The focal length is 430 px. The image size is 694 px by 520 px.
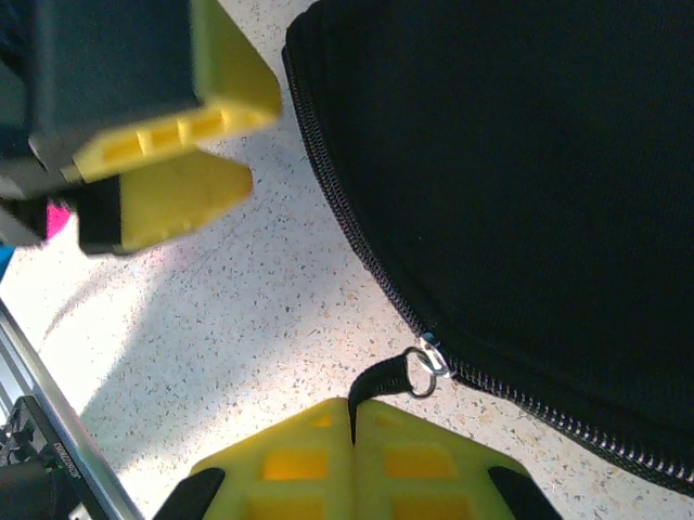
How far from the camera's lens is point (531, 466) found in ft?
0.620

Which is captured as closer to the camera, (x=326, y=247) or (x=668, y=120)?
(x=668, y=120)

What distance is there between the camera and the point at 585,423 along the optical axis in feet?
0.460

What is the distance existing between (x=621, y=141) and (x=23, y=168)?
0.672 ft

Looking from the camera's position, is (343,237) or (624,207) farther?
(343,237)

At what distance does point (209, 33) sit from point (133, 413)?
12.40 inches

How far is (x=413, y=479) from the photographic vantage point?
61mm

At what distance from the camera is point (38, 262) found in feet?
1.490

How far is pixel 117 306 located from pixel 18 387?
6.90 inches

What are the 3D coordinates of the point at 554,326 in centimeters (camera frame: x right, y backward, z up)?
(7.9, -16.3, -2.4)

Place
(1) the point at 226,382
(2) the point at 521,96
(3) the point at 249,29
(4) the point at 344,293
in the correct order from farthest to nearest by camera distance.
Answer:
(3) the point at 249,29, (1) the point at 226,382, (4) the point at 344,293, (2) the point at 521,96

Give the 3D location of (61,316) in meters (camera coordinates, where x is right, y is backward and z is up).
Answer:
(-0.280, -0.410, -0.051)

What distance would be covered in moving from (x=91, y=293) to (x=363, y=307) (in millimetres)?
286

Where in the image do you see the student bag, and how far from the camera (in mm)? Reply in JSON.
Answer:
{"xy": [521, 163], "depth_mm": 191}

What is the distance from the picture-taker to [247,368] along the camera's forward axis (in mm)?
281

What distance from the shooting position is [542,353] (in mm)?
159

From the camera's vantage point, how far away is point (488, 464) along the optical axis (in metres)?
0.063

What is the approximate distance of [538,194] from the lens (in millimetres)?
183
